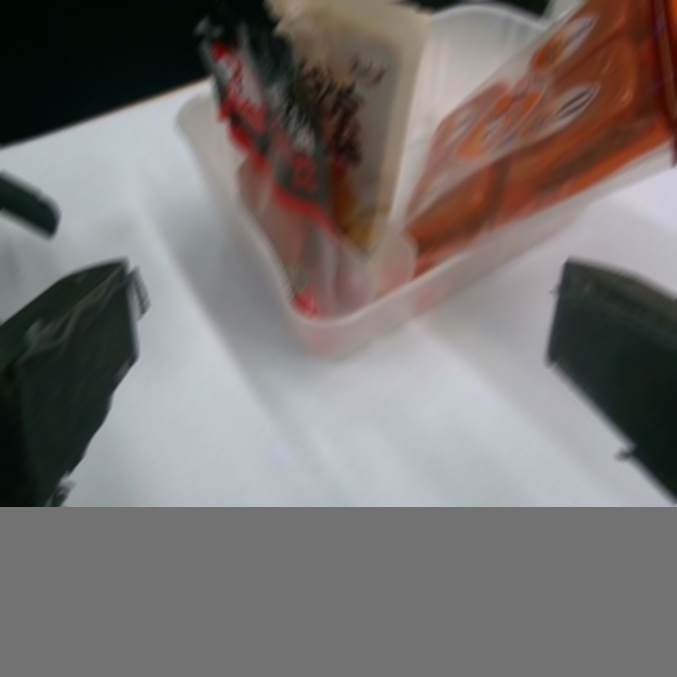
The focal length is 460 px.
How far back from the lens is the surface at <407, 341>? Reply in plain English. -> Looks like 25 cm.
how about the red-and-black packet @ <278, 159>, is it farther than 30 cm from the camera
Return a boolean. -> false
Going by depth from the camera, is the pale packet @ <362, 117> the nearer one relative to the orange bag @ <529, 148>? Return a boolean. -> true
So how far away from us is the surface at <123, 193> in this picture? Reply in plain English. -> Roughly 33 cm from the viewpoint.
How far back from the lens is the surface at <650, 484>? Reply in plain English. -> It's 21 cm away.
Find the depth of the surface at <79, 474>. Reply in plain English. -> The camera is 21 cm from the surface at <79, 474>.
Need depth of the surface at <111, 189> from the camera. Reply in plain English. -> I'd say 33 cm.
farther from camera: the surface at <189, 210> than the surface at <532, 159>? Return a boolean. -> true
